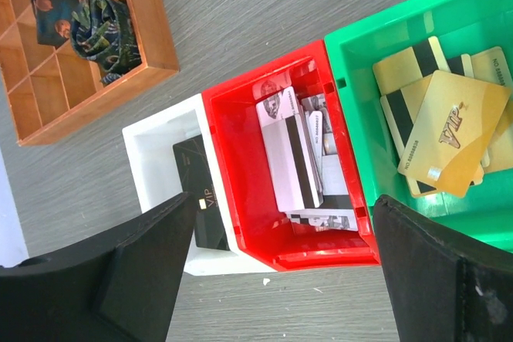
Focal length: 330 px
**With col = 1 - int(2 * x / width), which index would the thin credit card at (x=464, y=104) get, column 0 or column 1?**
column 0

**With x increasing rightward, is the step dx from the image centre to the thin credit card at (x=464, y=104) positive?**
yes

